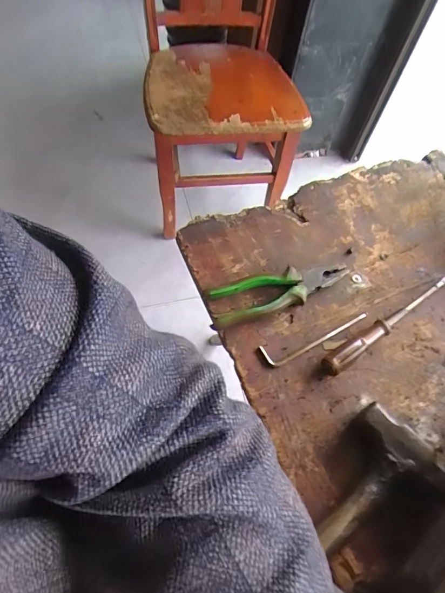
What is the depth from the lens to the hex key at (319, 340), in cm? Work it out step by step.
Opposite edges: (256, 350), (367, 315)
Physical size parallel to the image plane ≈ 14.6 cm
Size in the image = sqrt((367 - 256)^2 + (350 - 315)^2) = 116 px
Focal length ≈ 370 px
Distance from the camera = focal length * physical size / size in the image = 370 * 14.6 / 116 = 46.6 cm
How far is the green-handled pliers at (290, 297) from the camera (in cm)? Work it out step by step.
Opposite edges: (214, 316), (346, 275)
Physical size parallel to the image plane ≈ 17.9 cm
Size in the image = sqrt((346 - 214)^2 + (316 - 275)^2) = 138 px
Distance from the camera = focal length * physical size / size in the image = 370 * 17.9 / 138 = 48.0 cm
